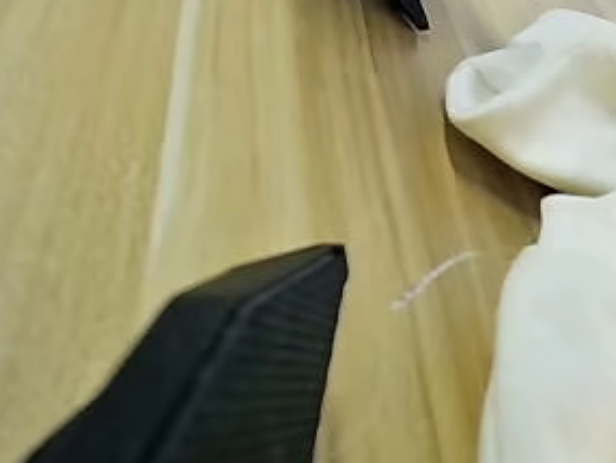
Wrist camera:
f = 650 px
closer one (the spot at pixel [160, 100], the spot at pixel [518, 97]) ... spot at pixel [160, 100]
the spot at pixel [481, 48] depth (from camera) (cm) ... 26
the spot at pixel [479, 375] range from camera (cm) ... 15
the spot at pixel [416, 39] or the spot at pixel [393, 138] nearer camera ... spot at pixel [393, 138]
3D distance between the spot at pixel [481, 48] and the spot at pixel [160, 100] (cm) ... 15
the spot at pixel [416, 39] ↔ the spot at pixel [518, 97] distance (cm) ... 6
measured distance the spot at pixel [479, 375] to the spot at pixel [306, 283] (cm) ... 8
